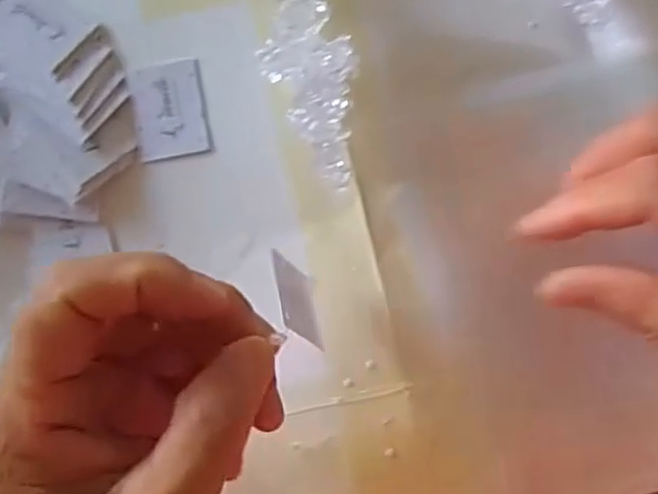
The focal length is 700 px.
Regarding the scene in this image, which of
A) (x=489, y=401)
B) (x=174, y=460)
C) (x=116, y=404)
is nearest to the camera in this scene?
(x=174, y=460)

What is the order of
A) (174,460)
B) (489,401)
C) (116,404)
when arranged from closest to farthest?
1. (174,460)
2. (116,404)
3. (489,401)

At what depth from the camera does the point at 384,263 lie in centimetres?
28.3

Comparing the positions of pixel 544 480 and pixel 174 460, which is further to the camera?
pixel 544 480

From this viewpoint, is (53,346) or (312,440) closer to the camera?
(53,346)

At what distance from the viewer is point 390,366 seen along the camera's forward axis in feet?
0.928

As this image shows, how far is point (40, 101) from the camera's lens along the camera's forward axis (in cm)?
30.2

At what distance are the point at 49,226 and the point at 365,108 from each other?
0.475ft

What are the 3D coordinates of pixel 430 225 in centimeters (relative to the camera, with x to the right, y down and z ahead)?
(4.2, -0.9, 28.4)

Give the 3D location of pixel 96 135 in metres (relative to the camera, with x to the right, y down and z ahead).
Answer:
(-0.099, -0.048, 0.300)

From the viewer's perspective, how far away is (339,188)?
26.0cm

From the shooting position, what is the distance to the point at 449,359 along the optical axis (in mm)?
281

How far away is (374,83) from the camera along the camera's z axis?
0.947ft

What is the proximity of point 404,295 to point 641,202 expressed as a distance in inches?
4.18

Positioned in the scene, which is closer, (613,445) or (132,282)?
(132,282)

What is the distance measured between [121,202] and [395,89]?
0.126m

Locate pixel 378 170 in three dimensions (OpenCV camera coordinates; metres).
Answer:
(0.020, -0.031, 0.284)

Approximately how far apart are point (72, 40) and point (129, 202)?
0.253 ft

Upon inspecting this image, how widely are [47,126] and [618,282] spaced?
23.6 cm

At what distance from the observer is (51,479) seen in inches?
7.32

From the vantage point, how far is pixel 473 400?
28.0cm

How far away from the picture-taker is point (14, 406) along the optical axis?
184mm

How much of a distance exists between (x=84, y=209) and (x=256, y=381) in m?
0.138
